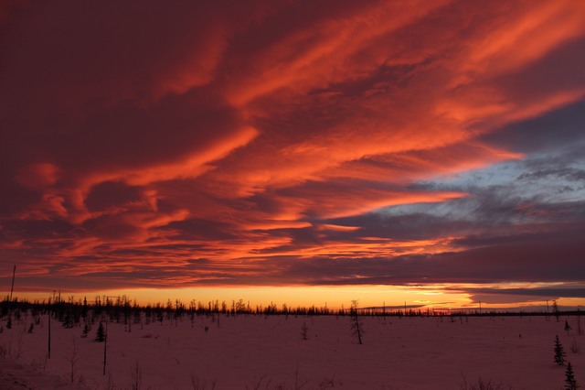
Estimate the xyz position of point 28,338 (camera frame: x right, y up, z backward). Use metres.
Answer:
(-15.12, -8.20, -24.25)

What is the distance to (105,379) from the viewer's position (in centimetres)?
1434

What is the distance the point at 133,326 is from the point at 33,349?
47.3ft

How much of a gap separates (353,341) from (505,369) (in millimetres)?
11899

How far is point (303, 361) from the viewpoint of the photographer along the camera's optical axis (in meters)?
20.6

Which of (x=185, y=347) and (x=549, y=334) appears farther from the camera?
(x=549, y=334)

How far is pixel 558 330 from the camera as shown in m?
33.0

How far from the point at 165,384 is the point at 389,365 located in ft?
33.3

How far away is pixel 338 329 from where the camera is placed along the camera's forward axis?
120 ft

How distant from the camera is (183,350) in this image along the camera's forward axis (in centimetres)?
2298

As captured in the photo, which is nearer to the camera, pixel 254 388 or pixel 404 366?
pixel 254 388

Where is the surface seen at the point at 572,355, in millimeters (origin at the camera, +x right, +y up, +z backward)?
(12872, -7371, -19438)

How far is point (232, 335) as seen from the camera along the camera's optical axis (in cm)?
3086

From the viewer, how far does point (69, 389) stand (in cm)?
983

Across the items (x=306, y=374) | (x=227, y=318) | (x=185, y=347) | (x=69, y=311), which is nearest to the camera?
(x=306, y=374)

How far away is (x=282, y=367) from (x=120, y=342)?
11307 mm

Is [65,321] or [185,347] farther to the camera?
[65,321]

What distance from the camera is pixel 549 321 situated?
4456cm

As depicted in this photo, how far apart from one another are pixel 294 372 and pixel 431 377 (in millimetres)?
5454

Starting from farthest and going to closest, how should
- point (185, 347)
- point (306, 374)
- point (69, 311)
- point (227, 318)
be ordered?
point (227, 318)
point (69, 311)
point (185, 347)
point (306, 374)

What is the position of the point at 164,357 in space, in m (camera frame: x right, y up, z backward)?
(-6.16, -7.83, -20.42)

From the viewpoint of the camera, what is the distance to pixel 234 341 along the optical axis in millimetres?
27344

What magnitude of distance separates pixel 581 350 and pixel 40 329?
3280 cm
